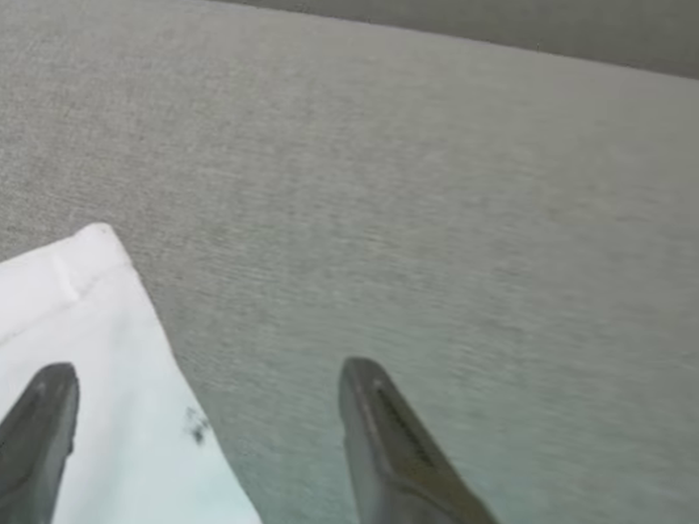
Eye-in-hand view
Of the pair the spot at 132,473 and the spot at 66,99, the one farther out is the spot at 66,99.
The z-distance from the camera to the spot at 384,155 is 20 cm.
The segment joining the spot at 658,33 and the spot at 385,166 has a length of 24 cm.
